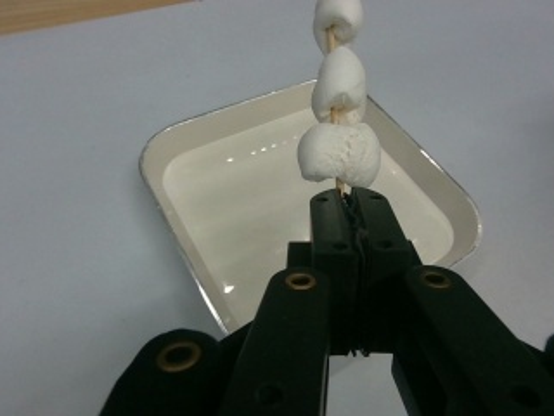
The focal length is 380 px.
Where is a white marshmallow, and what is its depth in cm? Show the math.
Position in the image: (338, 149)
Opposite edges: (339, 125), (339, 177)
Span in the image = 177 - 125 = 52 px
True span ≈ 1.3 cm
Distance from the camera = focal length * true span / span in the image = 380 * 1.3 / 52 = 9.5 cm
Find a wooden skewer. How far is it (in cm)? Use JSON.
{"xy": [329, 30], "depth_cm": 13.4}
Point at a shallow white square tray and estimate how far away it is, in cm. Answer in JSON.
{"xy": [232, 191], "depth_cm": 21.8}
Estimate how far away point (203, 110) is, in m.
0.26
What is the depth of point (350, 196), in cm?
10.0
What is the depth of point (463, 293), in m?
0.07
